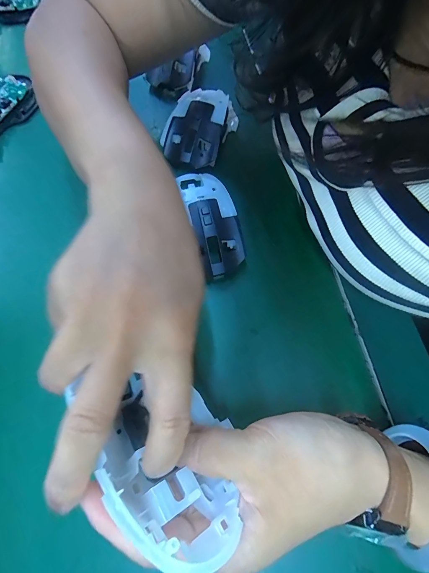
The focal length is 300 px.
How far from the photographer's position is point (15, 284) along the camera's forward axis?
337 millimetres

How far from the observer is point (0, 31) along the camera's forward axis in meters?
0.407

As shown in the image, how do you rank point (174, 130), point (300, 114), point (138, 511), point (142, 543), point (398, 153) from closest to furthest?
point (142, 543), point (138, 511), point (398, 153), point (300, 114), point (174, 130)

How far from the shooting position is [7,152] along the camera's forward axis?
1.101 feet

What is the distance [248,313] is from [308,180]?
122mm

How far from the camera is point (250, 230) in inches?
11.88

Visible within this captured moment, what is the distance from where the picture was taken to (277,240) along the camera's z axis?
299 millimetres

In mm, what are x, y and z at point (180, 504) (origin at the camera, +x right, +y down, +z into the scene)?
(-16, 100, 139)

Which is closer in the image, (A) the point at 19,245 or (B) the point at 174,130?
(B) the point at 174,130

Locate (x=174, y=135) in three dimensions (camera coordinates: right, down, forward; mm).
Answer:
(-40, -153, 307)

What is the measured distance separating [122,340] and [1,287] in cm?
28.0

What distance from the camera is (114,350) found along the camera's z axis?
0.409 feet

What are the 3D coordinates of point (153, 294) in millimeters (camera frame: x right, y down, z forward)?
(-27, 3, 135)

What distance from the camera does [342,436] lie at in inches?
5.81

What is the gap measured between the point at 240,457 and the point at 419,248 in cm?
15.1

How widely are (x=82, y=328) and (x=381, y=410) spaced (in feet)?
0.768

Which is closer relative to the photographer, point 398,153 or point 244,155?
point 398,153

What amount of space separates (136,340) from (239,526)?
0.311ft

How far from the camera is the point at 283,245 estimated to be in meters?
0.296

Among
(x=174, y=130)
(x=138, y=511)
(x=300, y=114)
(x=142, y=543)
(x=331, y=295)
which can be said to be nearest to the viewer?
(x=142, y=543)

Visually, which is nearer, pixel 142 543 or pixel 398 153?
pixel 142 543

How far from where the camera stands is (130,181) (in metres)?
0.168
